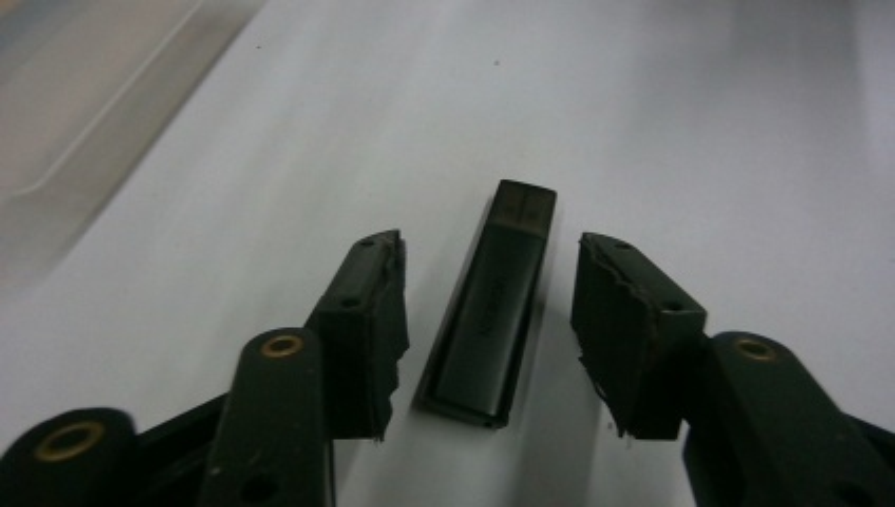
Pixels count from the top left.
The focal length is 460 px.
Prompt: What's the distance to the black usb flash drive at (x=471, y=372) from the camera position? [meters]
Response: About 0.096 m from the camera.

